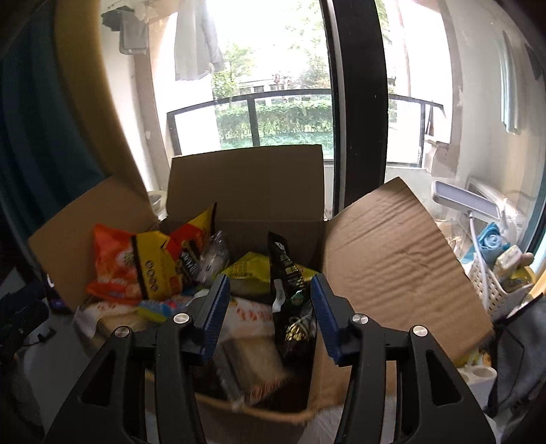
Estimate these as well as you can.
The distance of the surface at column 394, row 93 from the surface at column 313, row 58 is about 0.759 m.
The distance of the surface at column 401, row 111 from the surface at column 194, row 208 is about 1.889 m.
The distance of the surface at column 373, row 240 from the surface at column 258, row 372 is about 0.150 m.
